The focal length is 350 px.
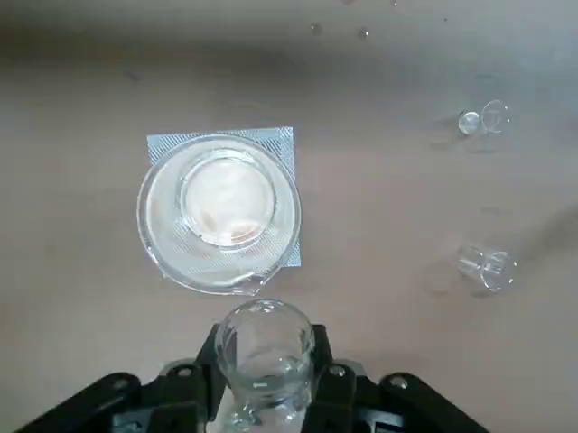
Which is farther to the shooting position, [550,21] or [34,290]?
[550,21]

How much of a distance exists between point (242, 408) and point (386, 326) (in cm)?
40.3

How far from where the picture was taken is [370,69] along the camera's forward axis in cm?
44.5

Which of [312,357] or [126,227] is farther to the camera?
[126,227]

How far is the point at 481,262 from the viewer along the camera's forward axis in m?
0.503

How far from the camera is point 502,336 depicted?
20.69 inches

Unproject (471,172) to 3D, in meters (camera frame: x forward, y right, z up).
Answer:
(0.482, 0.252, 0.063)

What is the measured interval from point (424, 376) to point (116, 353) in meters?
0.433

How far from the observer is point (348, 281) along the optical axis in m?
0.480

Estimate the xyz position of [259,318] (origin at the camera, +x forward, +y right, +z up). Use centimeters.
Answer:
(15.1, -1.3, -4.4)

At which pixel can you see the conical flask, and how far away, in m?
(265,351), 0.141 m

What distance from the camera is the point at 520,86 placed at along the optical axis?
47.4 centimetres

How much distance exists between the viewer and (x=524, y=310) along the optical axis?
52.4 cm

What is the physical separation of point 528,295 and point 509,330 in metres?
0.060

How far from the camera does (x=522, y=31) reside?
464mm

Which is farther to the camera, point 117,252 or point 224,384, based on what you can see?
point 117,252

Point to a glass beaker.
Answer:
(219, 209)

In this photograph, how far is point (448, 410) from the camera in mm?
89

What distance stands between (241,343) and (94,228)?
1.186ft
